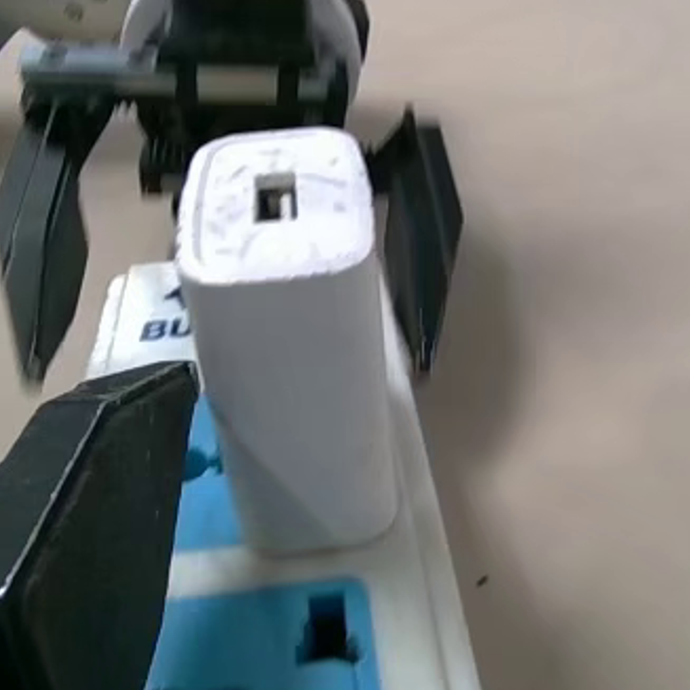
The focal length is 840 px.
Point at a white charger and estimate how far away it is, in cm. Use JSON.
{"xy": [277, 264], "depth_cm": 9.7}
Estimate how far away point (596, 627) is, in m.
0.139
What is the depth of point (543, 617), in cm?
14.2
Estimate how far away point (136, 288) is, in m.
0.160
